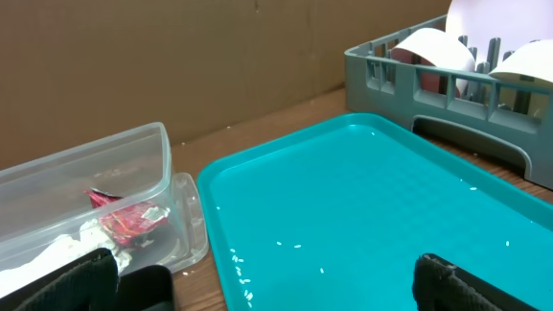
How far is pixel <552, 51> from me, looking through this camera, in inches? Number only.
12.4

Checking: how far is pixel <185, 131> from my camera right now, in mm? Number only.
616

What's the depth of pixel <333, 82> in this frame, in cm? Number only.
68.0

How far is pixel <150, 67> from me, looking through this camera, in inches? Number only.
21.6

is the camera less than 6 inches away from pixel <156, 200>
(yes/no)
No

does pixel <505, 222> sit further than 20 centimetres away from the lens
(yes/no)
Yes

